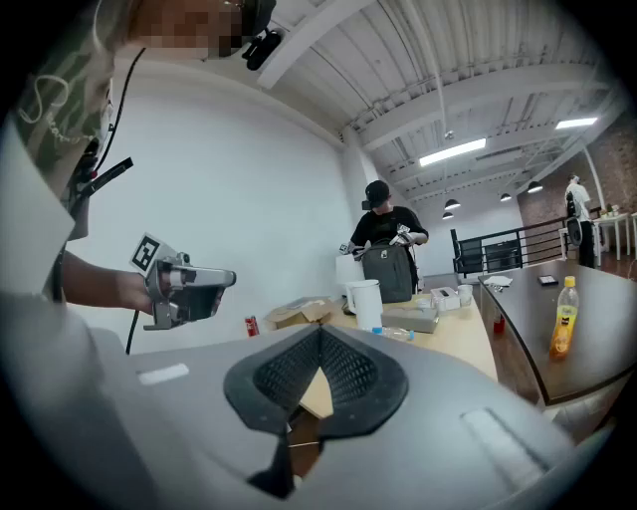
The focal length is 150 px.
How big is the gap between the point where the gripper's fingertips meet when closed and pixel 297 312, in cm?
67.6

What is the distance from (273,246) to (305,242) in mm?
284

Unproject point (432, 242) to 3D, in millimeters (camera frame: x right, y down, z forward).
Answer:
(4246, -349, 5028)

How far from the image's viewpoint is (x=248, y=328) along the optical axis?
26.68 inches

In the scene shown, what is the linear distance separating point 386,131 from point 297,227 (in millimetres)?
1935

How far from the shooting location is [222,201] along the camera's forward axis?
746mm

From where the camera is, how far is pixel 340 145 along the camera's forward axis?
1849mm

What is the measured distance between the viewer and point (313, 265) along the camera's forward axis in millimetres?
1179

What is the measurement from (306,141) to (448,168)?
14.493 feet

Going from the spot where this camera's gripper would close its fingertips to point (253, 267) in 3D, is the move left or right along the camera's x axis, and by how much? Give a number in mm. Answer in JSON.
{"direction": "left", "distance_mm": 389}

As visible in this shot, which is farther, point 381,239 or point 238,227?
point 381,239

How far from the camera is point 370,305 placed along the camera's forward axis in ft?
2.21

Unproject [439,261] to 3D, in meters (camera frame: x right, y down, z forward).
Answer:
(4.409, 0.370, 4.811)

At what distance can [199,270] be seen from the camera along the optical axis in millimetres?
195

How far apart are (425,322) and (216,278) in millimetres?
717

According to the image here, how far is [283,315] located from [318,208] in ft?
3.17

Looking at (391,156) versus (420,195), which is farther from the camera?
(420,195)

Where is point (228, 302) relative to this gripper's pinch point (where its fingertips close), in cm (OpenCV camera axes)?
(-47.3, 20.8, 57.4)

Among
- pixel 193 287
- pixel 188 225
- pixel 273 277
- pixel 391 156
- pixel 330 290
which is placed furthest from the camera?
pixel 391 156

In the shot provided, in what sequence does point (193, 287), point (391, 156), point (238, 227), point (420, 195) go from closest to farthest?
point (193, 287)
point (238, 227)
point (391, 156)
point (420, 195)

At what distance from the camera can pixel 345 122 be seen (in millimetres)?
1810

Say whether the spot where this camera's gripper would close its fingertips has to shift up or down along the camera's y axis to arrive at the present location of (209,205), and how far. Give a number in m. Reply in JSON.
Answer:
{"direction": "up", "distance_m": 0.303}

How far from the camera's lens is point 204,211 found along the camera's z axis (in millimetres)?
665

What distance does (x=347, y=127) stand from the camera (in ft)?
6.19

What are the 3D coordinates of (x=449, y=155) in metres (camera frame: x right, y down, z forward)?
(2.064, -1.551, 1.749)

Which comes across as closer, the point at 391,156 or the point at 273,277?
the point at 273,277

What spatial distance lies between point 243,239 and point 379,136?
7.349ft
